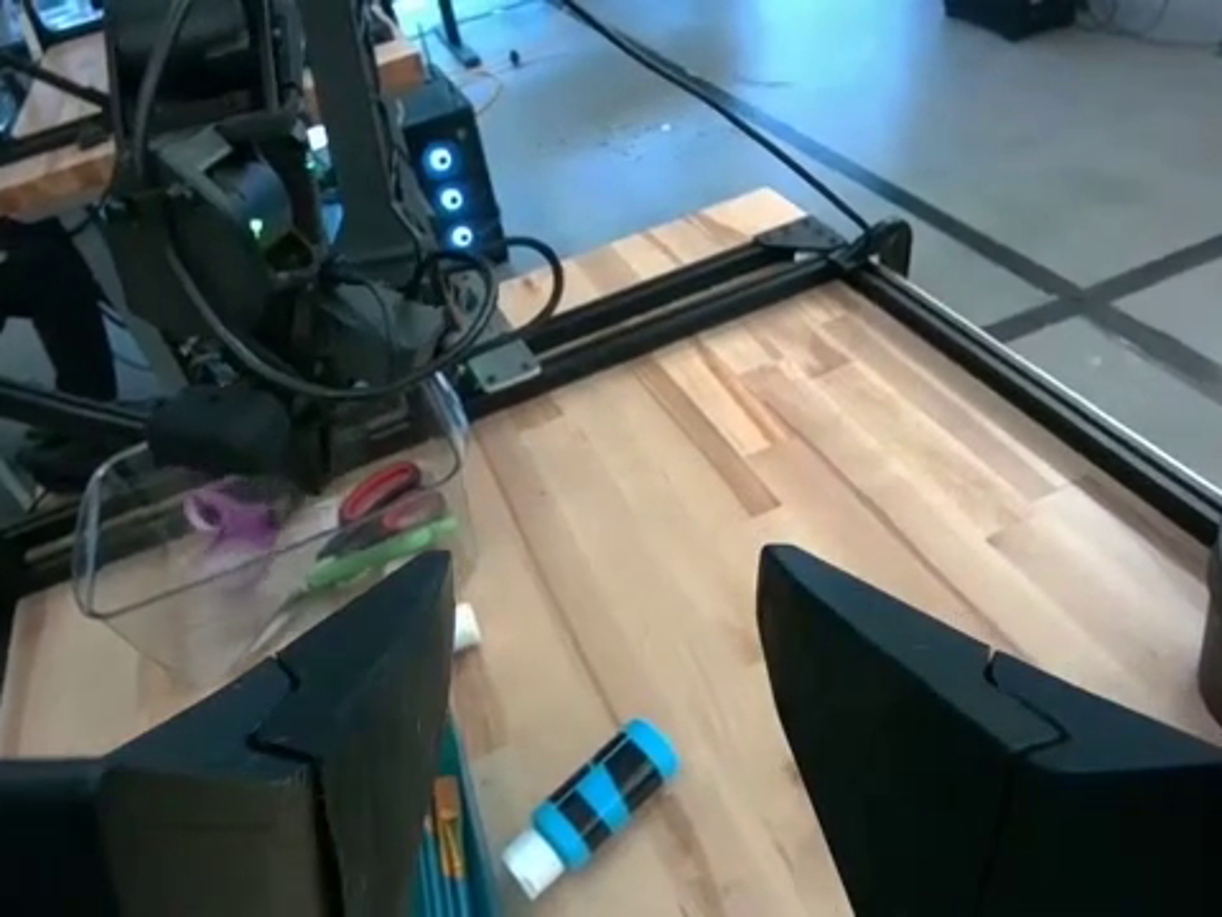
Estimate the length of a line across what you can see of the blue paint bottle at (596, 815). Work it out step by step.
Physical size ≈ 3.3 cm
Edges: (565, 785), (614, 833)
Size in pixels = √((614 − 565)² + (833 − 785)²) = 69 px
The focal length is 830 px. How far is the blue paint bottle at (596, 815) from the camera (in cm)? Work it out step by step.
Distance from the camera = focal length × physical size / size in pixels = 830 × 3.3 / 69 = 39.7 cm
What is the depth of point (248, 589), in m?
0.511
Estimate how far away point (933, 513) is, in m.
0.527
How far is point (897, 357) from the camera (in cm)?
63.8
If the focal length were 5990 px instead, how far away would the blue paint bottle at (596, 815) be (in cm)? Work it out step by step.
Distance from the camera = focal length × physical size / size in pixels = 5990 × 3.3 / 69 = 286.5 cm
